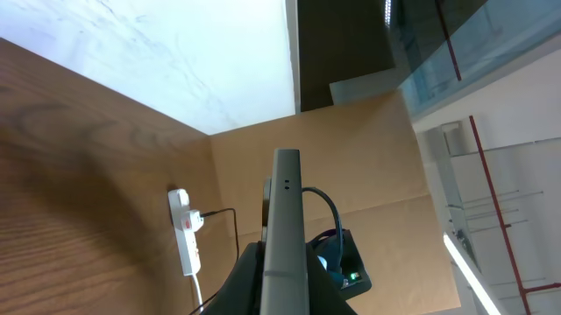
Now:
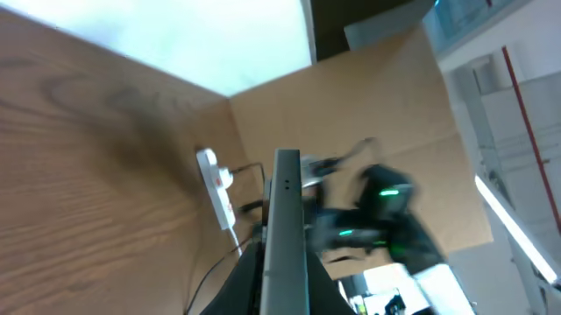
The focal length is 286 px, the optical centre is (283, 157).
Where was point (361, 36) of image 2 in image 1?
[345, 93]
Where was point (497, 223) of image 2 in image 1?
[464, 284]
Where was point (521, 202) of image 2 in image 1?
[487, 264]
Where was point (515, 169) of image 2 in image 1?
[481, 230]
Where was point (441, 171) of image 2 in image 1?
[412, 231]
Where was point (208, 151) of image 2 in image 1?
[181, 191]
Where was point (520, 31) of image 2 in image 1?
[484, 104]
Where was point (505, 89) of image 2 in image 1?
[472, 153]
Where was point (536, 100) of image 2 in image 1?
[499, 167]
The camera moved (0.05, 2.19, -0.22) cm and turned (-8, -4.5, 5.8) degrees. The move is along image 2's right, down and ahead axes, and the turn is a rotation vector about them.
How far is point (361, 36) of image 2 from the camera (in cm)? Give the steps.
Same point in image 1: (345, 93)
Lens distortion: small
Corrected for the turn = (345, 93) rotated by (8, 4.5, -5.8) degrees = (363, 40)
Shift in y = 40 − 36 = 4 px, too small to triangulate
Estimated depth ≈ 103.9 cm
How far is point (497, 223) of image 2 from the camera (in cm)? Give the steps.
Same point in image 1: (464, 284)
Lens distortion: small
Corrected for the turn = (464, 284) rotated by (8, 4.5, -5.8) degrees = (498, 225)
Shift in y = 225 − 223 = 2 px, too small to triangulate
Estimated depth ≈ 319.5 cm
